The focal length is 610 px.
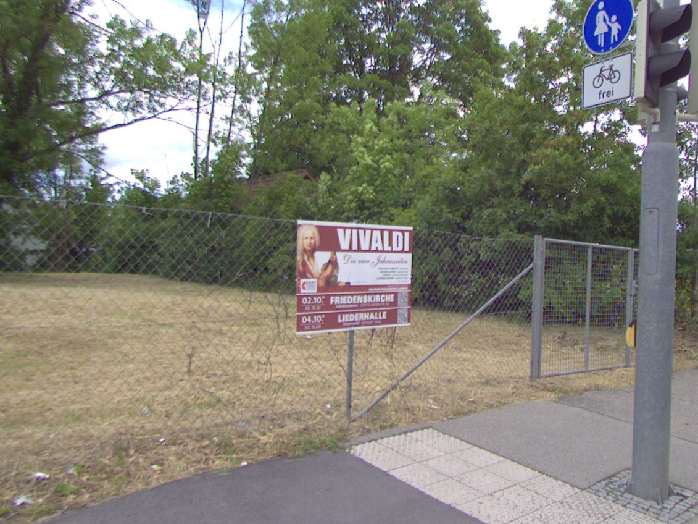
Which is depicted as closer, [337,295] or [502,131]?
[337,295]

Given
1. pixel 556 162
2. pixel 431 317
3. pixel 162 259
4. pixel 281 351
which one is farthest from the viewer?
pixel 162 259

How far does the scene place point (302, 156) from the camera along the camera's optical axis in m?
25.1

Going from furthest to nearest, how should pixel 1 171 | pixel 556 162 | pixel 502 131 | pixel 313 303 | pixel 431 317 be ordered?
1. pixel 1 171
2. pixel 502 131
3. pixel 431 317
4. pixel 556 162
5. pixel 313 303

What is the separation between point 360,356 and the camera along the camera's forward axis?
7.52 metres

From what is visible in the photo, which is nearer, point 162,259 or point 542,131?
point 542,131

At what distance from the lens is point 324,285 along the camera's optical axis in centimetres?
483

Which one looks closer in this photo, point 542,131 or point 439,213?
point 542,131

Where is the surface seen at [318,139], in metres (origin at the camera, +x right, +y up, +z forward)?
(-1.04, 4.07, 21.35)

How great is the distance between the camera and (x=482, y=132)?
10.9 metres

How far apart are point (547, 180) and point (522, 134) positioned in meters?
1.30

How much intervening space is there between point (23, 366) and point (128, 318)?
10.1 feet

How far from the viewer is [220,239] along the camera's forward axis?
60.7 feet

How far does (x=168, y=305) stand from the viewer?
36.7ft

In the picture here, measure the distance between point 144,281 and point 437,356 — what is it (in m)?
13.0

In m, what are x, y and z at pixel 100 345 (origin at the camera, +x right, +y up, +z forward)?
(-3.01, -0.98, 7.71)

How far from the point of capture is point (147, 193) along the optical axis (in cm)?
2688

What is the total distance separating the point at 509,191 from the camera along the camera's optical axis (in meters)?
11.5

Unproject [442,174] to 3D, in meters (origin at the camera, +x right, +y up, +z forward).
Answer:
(1.90, 1.69, 12.24)

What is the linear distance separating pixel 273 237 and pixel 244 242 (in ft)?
4.96

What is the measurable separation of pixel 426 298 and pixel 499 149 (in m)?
3.67

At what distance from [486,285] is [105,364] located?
729cm

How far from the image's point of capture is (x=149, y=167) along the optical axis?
26.2 meters
